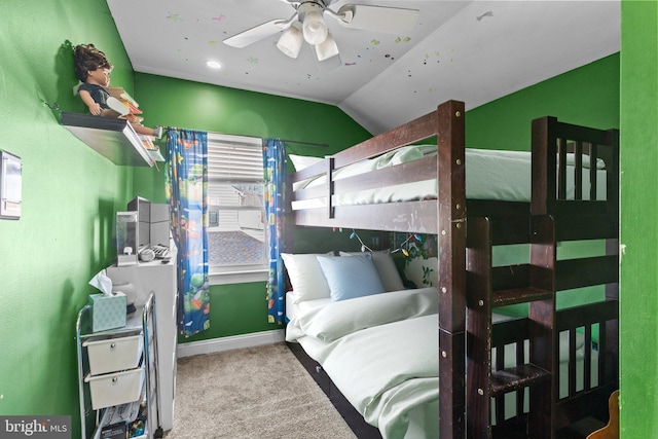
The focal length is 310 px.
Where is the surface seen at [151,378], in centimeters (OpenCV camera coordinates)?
(-99, 89, 174)

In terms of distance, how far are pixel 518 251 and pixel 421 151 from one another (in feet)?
4.84

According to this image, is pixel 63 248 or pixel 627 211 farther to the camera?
pixel 63 248

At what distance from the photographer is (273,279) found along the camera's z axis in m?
3.15

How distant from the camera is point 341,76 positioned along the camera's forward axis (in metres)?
2.93

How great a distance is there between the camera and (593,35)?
1836 millimetres

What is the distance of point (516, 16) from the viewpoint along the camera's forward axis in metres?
1.88

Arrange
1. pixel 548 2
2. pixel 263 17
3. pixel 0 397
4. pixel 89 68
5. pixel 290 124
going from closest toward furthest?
pixel 0 397 < pixel 89 68 < pixel 548 2 < pixel 263 17 < pixel 290 124

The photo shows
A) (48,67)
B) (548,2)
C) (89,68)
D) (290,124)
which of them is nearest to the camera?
(48,67)

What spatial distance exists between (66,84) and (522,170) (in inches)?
78.9

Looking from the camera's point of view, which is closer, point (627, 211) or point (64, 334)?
point (627, 211)

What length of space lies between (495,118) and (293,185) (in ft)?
6.21

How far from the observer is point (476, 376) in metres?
1.15

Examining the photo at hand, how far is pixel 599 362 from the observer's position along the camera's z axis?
1.53 meters

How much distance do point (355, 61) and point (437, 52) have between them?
67cm

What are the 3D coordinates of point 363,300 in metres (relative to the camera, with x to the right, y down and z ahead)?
(0.24, 0.57, 2.19)

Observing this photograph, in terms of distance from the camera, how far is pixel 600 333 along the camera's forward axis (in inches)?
59.1

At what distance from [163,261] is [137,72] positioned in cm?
191

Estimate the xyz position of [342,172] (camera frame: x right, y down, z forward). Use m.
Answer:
(0.09, -0.30, 2.00)

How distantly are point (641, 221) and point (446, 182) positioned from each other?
30.3 inches

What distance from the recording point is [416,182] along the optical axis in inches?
53.8

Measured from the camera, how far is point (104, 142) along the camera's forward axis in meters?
1.51

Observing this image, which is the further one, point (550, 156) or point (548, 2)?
point (548, 2)
